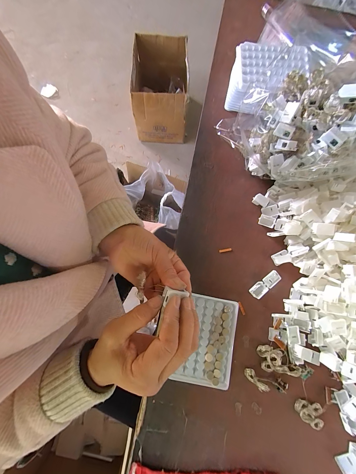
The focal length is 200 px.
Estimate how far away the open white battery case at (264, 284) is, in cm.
33.4
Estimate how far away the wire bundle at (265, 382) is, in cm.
30.2
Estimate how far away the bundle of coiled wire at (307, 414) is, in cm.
29.8
